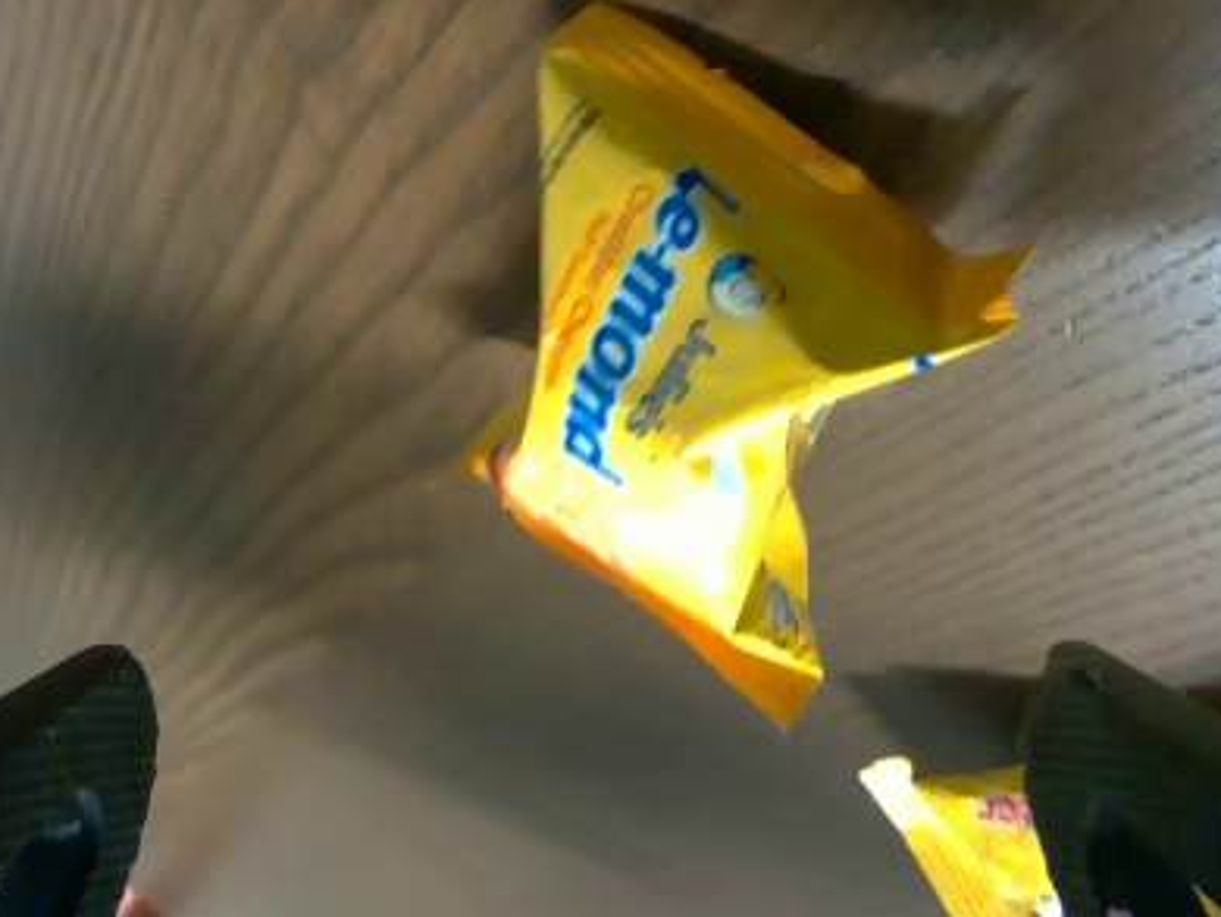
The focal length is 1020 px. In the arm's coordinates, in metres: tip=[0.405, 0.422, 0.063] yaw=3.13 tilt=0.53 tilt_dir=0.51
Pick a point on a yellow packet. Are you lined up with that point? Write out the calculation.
Yellow packet: pixel (756, 292)
Spot straight below the gripper: (695, 514)
Gap right in the image ~ 0.000 m
Gap up in the image ~ 0.023 m
Image right, in the arm's axes = (cos(yaw), sin(yaw)) = (cos(3.13), sin(3.13)) = (-1.000, 0.012)
Image up, in the arm's axes = (-sin(yaw), cos(yaw)) = (-0.012, -1.000)
Move = gap right * image right + gap up * image up = 0.000 * (-1.000, 0.012) + 0.023 * (-0.012, -1.000) = (0.000, -0.023) m
Goal = tip + move = (0.405, 0.422) + (0.000, -0.023) = (0.405, 0.399) m
Length of the move = sqrt(0.000**2 + (-0.023)**2) = 0.023 m
Lined up (within 0.02 m)? 0.023 >= 0.02, so no
